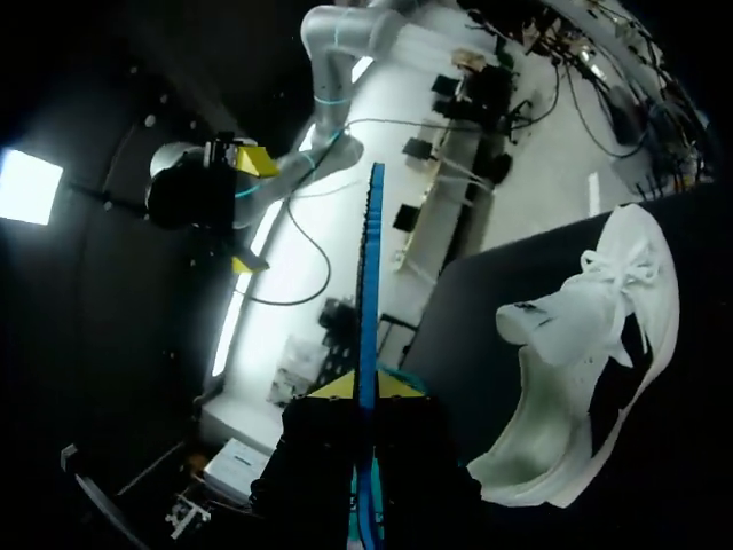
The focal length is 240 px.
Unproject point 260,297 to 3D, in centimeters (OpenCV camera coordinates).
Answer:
(-152.1, 22.9, 321.4)

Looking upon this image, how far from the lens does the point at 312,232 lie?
3.184 m

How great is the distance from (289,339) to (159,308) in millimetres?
1858

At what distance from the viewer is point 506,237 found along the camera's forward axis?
1924mm

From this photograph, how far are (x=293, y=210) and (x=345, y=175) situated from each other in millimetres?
876

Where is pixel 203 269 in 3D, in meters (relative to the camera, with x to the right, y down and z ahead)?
(-2.315, -0.162, 2.853)

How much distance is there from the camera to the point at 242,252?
0.738 feet

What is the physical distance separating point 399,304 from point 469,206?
178.7cm

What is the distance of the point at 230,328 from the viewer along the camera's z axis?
2.868 meters

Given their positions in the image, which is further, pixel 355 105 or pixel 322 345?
pixel 355 105

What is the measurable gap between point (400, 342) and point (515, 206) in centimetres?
218.3

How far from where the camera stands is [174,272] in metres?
2.332

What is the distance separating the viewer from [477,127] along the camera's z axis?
10.542 feet

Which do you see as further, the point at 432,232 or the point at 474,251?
the point at 432,232

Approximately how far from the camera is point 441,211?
3.226 meters

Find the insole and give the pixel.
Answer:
(369, 276)

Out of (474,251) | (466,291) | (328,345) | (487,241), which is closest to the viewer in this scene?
(466,291)

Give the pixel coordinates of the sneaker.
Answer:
(584, 356)

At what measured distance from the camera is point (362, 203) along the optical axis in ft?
10.393
